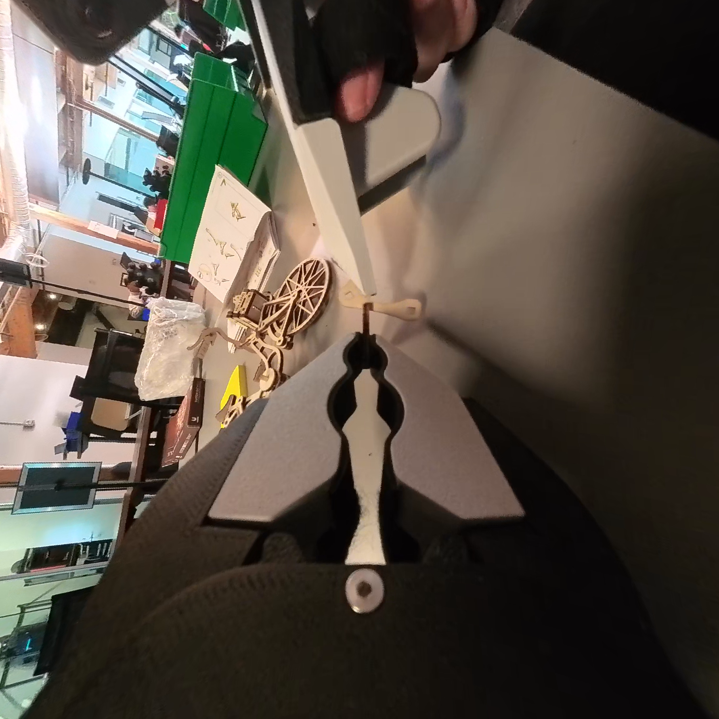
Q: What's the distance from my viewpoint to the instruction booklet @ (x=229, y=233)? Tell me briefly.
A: It's roughly 43.6 cm from the lens.
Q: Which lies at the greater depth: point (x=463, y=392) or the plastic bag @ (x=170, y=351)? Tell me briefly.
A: The plastic bag @ (x=170, y=351) is more distant.
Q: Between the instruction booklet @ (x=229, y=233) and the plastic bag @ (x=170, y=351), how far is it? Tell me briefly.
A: Estimated: 28.3 cm.
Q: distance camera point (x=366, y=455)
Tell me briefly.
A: Approximately 16.7 cm.
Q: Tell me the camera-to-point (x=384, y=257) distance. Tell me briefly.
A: It's 18.8 cm away.
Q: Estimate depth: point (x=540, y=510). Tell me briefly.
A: It's roughly 6.4 cm from the lens.
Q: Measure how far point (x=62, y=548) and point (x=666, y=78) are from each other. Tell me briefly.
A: Roughly 739.4 cm.
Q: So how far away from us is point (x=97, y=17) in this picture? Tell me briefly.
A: That's 14.1 cm.
